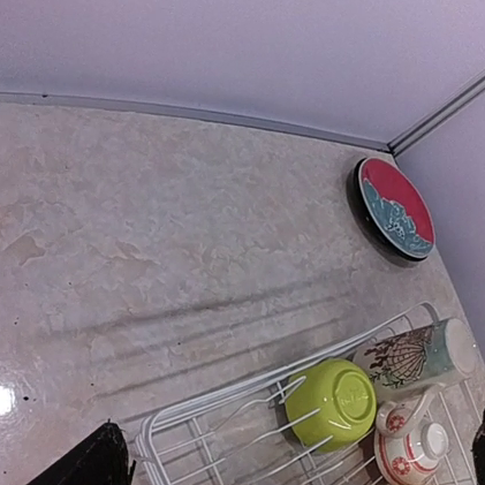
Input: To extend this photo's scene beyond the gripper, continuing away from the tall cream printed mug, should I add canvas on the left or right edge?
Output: left
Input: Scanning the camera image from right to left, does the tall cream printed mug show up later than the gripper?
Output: no
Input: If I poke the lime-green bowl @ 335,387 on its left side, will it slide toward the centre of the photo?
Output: no
